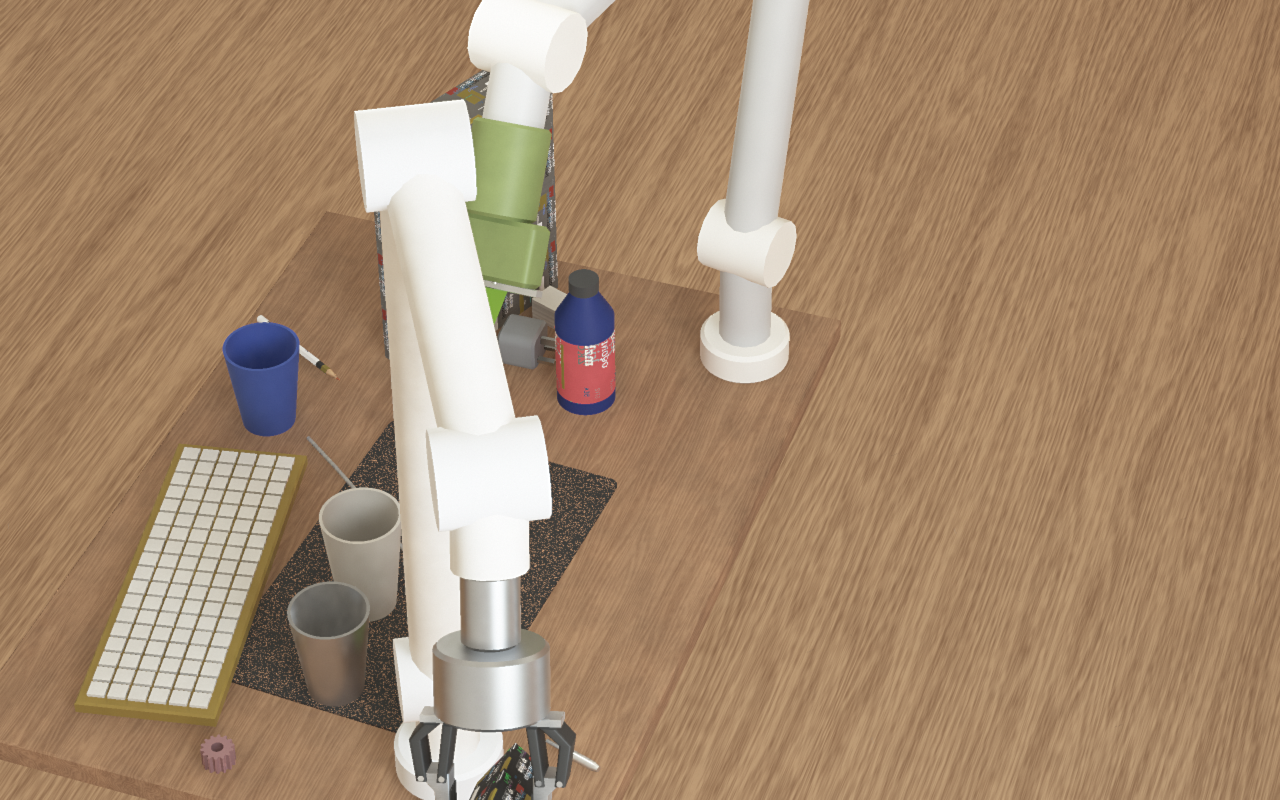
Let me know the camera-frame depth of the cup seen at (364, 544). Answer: about 9.0 feet
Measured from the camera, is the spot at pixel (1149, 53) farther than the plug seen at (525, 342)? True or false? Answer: true
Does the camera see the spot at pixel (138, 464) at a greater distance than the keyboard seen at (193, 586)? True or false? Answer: true
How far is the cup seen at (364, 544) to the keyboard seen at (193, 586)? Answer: about 0.6 feet
